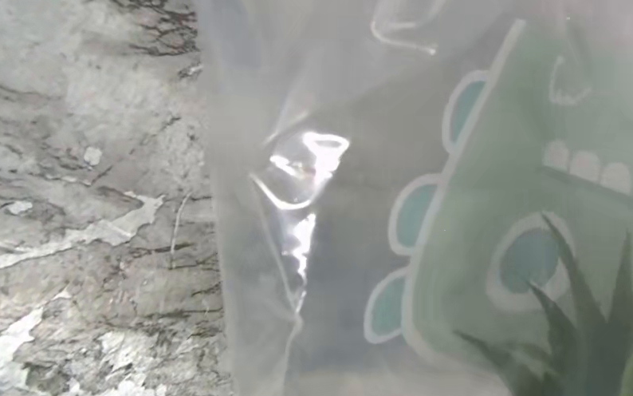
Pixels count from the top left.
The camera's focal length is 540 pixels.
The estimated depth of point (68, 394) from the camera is 8.7 in.
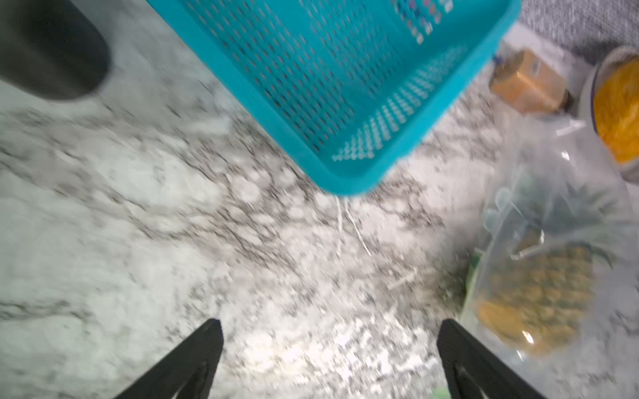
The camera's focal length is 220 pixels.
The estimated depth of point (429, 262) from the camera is 11.6 in.
